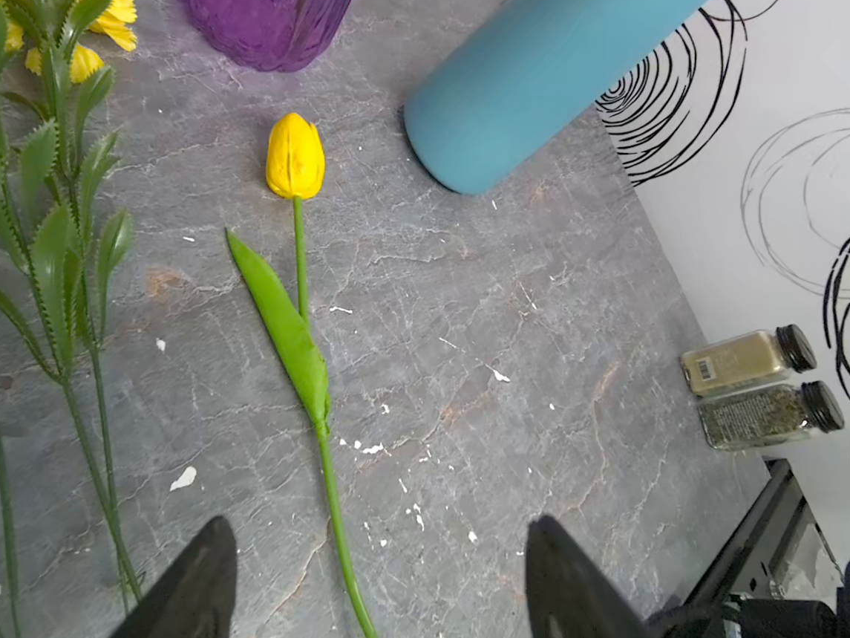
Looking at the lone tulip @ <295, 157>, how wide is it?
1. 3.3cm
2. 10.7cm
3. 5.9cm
1
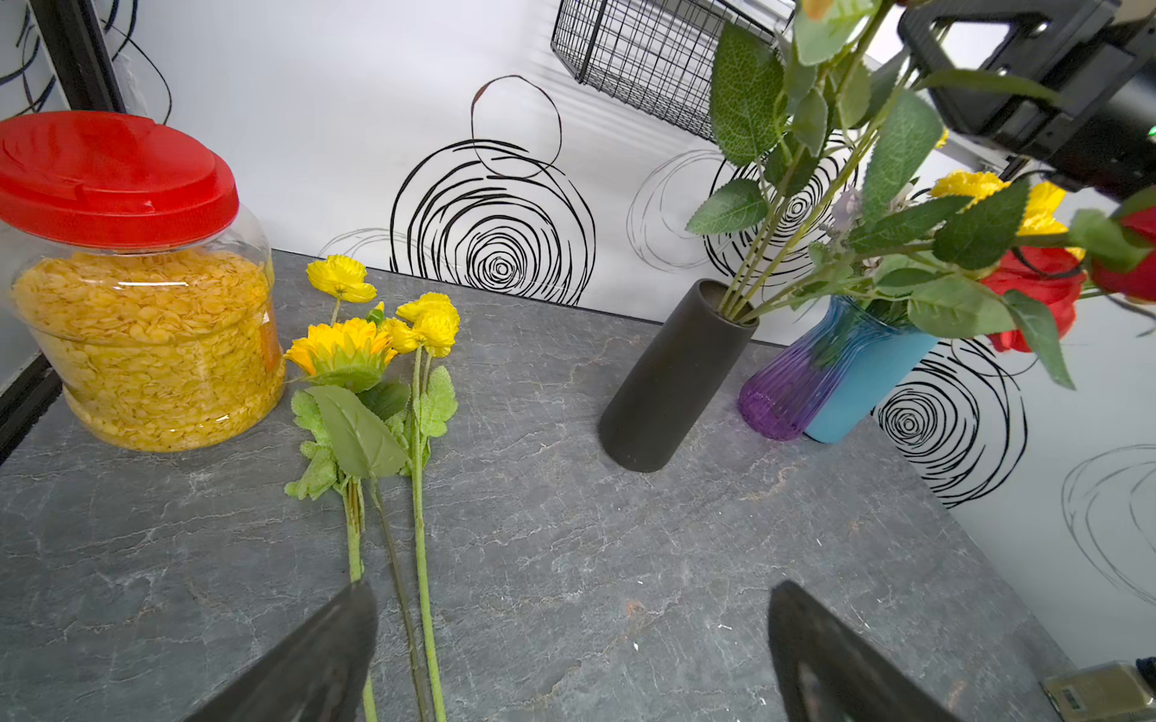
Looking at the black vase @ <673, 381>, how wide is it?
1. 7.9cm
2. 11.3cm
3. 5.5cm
1
